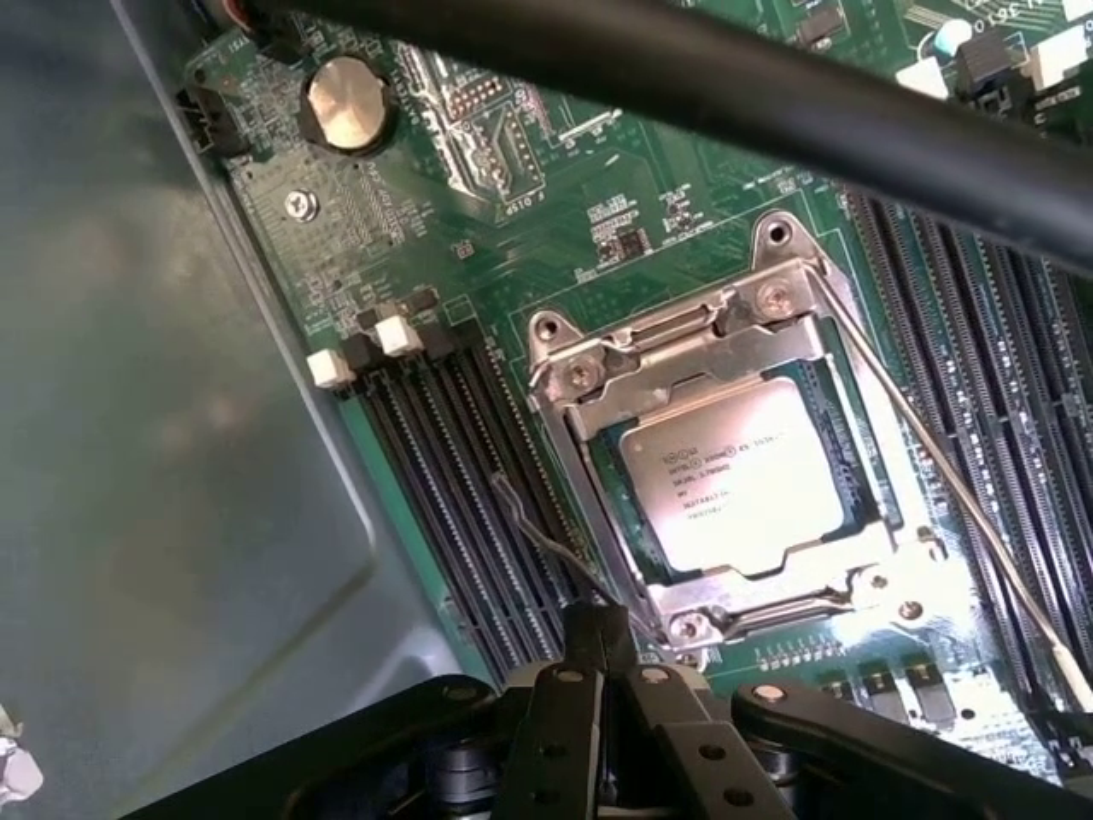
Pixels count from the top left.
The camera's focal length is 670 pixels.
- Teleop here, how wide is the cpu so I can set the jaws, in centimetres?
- I'd put it at 4.2 centimeters.
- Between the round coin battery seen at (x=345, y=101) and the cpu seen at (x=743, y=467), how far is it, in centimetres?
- Just about 12.4 centimeters.
